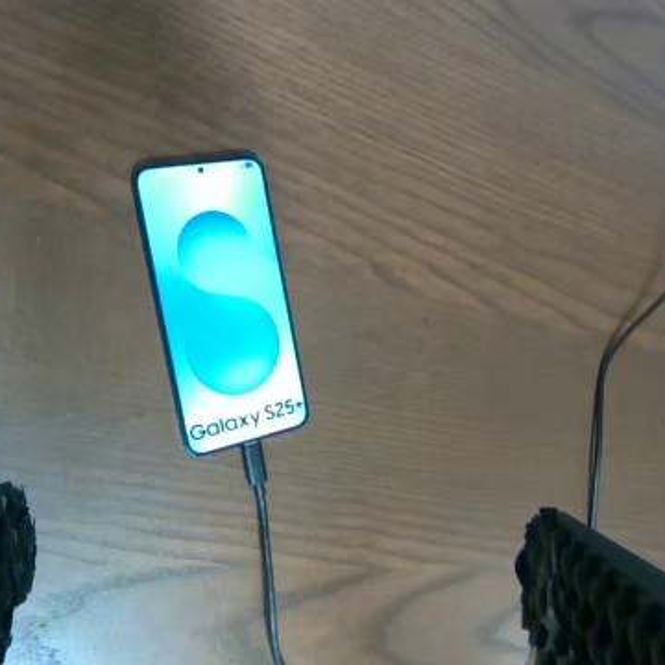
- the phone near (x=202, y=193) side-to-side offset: 0.04 meters left
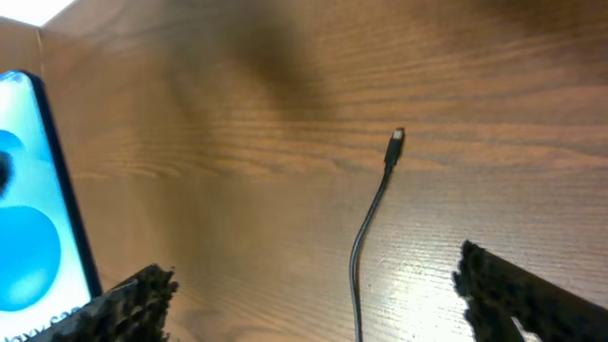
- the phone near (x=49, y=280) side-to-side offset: 0.13 meters left
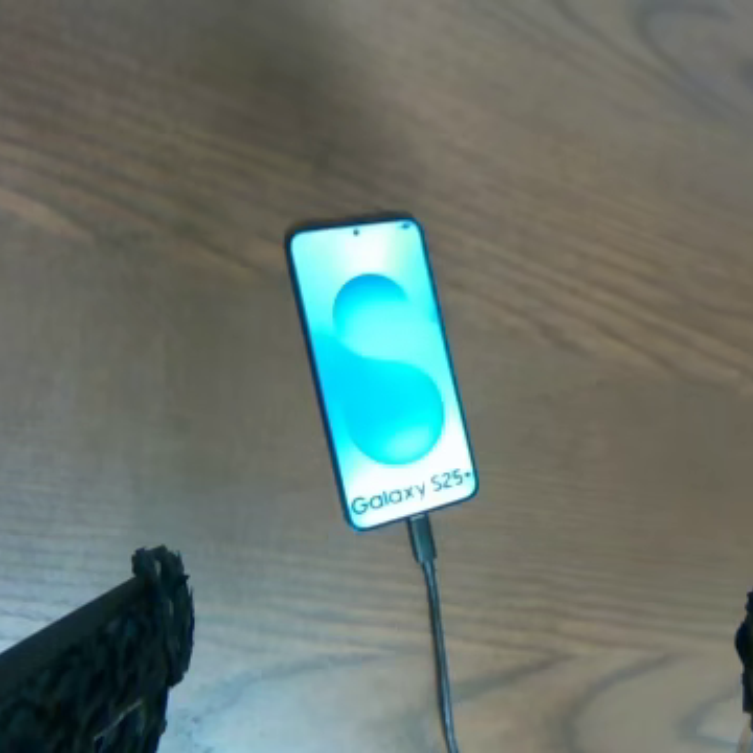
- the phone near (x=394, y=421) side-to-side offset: 0.04 meters left
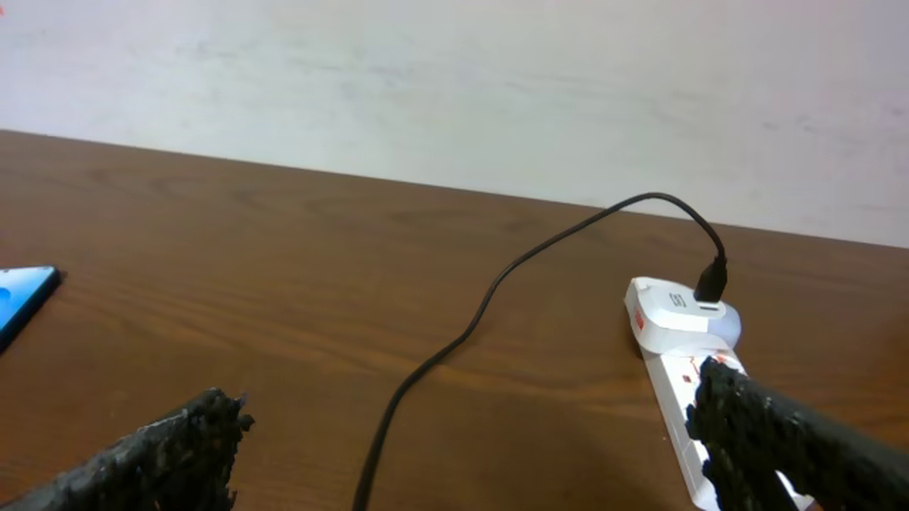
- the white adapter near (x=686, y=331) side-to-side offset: 0.16 meters right
